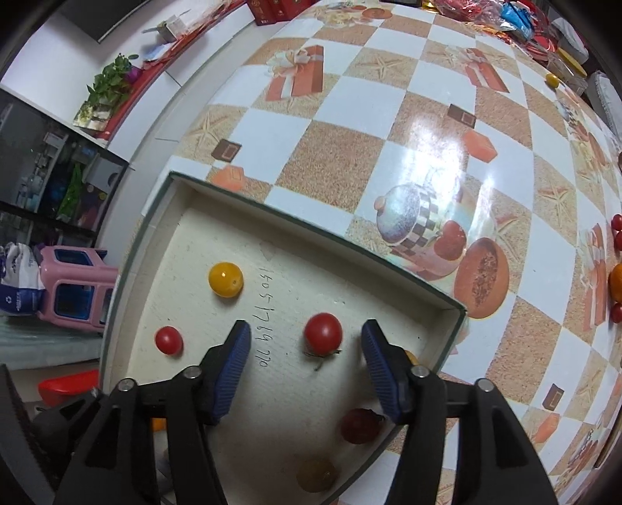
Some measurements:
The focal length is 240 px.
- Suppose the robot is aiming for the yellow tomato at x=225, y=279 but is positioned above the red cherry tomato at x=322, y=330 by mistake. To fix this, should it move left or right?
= left
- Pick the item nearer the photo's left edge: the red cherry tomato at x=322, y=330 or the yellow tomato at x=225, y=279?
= the yellow tomato
